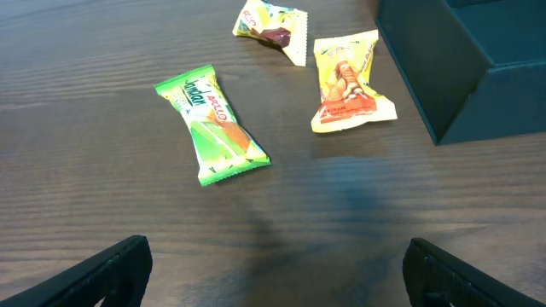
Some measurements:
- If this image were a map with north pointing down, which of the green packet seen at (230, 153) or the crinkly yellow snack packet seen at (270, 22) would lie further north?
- the green packet
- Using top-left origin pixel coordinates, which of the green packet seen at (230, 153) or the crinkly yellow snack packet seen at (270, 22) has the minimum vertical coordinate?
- the crinkly yellow snack packet
